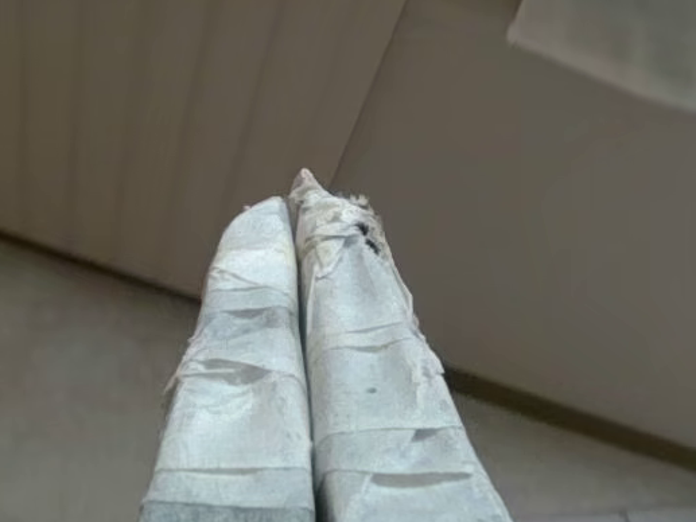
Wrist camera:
Work out how far the spot at pixel x=672, y=16 is from the camera's viewpoint. Give it in cm. -> 58.4
Work out how far the spot at pixel x=230, y=201 is from the camera's viewpoint. Give it in cm. -> 73.1
Work out how far the spot at pixel x=28, y=421 is from the camera's viewpoint. Give it in cm. -> 75.6
Work out how far the spot at pixel x=212, y=65 is from the camera's viewpoint. Give it in cm. -> 62.6
Work out how far the spot at pixel x=574, y=112 is from the camera's viewpoint. Give it in cm. -> 62.3
